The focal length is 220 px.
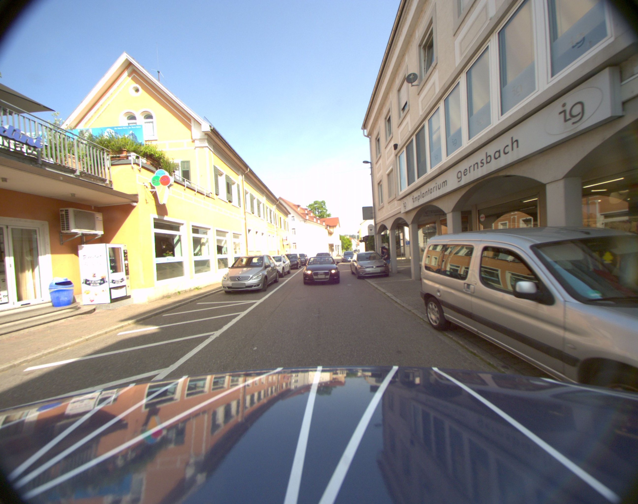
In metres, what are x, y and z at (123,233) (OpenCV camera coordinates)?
(-6.61, -0.71, 7.54)

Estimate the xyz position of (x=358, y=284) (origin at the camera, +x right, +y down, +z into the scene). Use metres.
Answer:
(1.90, 1.50, 11.28)

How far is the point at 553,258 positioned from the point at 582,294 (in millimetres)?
1394

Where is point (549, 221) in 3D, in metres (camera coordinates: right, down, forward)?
(4.06, -0.59, 3.96)

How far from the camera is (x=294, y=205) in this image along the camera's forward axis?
5380cm

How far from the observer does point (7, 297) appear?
17.7 feet

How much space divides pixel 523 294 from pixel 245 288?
322 inches

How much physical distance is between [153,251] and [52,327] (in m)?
3.33

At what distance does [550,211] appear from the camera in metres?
3.98

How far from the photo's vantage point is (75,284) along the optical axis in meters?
6.80

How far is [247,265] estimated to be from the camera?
1176 cm

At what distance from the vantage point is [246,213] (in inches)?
720

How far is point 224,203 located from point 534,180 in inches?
564

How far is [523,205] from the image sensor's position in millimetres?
8445

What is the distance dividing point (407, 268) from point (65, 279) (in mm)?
17385

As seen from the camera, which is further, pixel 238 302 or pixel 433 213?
pixel 433 213

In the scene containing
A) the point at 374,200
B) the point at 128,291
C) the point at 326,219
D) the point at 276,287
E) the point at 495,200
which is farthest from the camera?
the point at 326,219

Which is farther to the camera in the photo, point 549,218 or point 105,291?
point 105,291

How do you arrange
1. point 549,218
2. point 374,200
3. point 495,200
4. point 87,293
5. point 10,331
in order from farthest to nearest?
point 374,200, point 495,200, point 87,293, point 10,331, point 549,218

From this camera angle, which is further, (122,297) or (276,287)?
(276,287)

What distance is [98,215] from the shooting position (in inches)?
295

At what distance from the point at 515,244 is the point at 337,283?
30.0 feet

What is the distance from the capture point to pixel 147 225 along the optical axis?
791 cm
